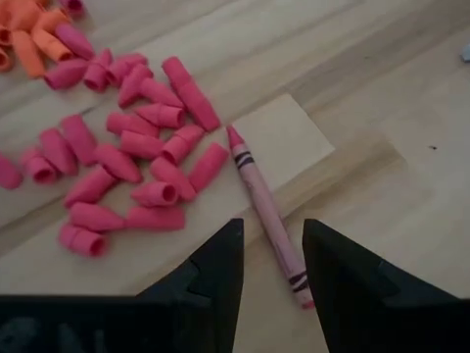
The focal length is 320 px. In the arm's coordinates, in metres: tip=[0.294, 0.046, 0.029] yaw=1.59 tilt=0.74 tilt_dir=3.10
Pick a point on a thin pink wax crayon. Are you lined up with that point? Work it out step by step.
Thin pink wax crayon: pixel (294, 268)
Spot straight below the gripper: (265, 251)
Gap right in the image ≈ 0.012 m
Gap up in the image ≈ -0.007 m
Image right, in the arm's axes = (cos(yaw), sin(yaw)) = (cos(1.59), sin(1.59)) = (-0.019, 1.000)
Image up, in the arm's axes = (-sin(yaw), cos(yaw)) = (-1.000, -0.019)
Move = gap right · image right + gap up · image up = 0.012 · (-0.019, 1.000) + (-0.007) · (-1.000, -0.019) = (0.007, 0.012) m
Goal = tip + move = (0.294, 0.046) + (0.007, 0.012) = (0.301, 0.058) m
Length of the move = √(0.007² + 0.012²) = 0.014 m
Lined up (within 0.02 m)? 0.014 < 0.02, so yes
